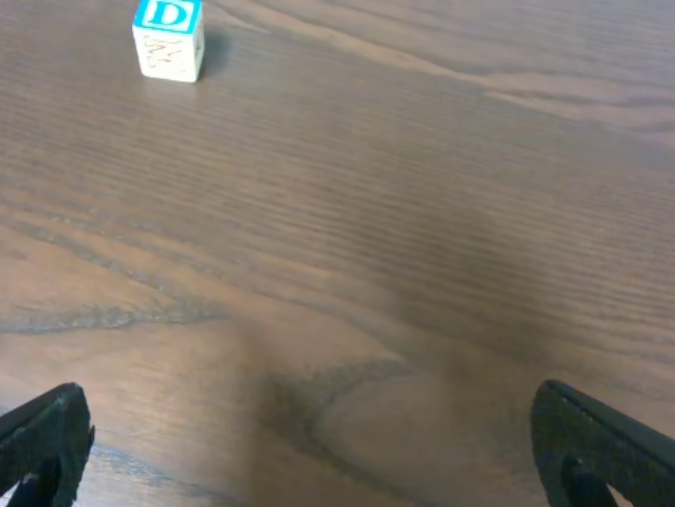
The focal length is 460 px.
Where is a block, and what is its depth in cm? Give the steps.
Location: (169, 21)
Endpoints: (135, 41), (203, 41)
Span in pixels = 203 - 135 = 68 px
Actual span ≈ 3.3 cm
Depth = focal length * actual span / span in pixels = 460 * 3.3 / 68 = 22.3 cm
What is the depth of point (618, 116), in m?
0.286
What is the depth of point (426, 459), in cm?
17.5
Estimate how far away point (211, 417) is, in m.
0.171
